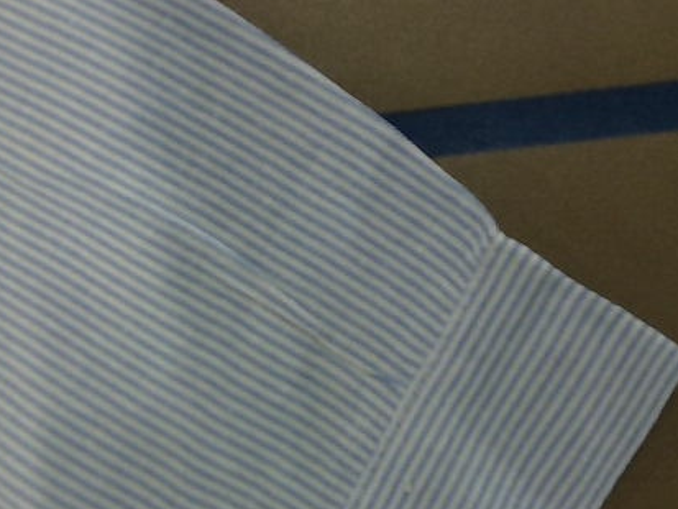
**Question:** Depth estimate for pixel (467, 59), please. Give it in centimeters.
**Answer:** ~15.3 centimeters

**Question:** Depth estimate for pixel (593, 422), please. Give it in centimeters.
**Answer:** ~14.6 centimeters

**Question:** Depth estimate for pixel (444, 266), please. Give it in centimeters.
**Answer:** ~15.0 centimeters

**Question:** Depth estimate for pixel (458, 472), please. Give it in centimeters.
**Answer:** ~14.6 centimeters

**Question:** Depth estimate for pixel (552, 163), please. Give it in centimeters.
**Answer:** ~15.0 centimeters

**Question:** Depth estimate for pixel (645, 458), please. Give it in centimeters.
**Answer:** ~14.8 centimeters

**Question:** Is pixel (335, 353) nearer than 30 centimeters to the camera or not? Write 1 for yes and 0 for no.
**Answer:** 1

